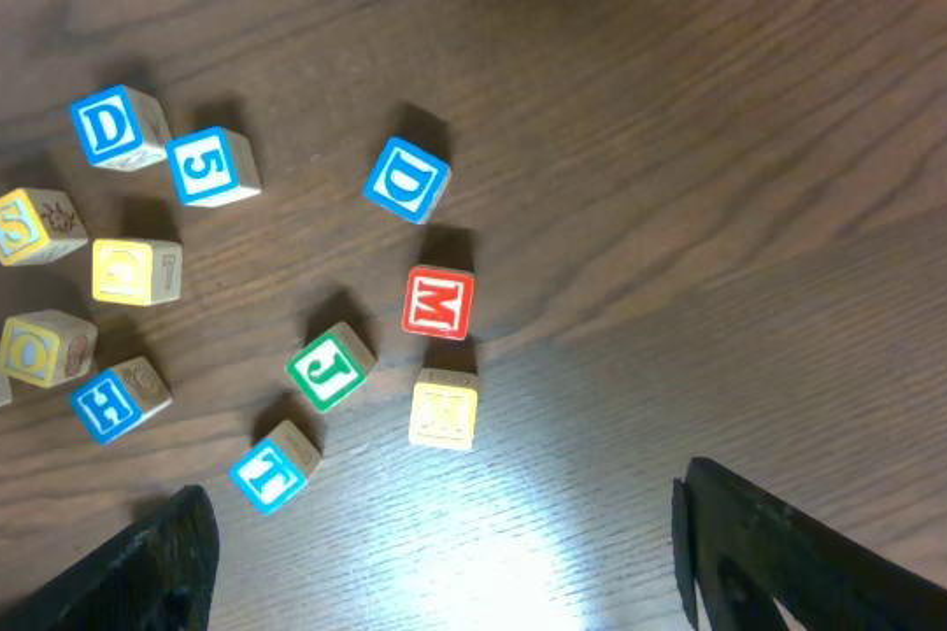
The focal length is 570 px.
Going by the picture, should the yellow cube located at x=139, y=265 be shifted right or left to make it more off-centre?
left
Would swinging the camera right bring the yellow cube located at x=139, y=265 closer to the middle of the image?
no
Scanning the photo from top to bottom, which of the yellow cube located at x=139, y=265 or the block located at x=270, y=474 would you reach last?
the block
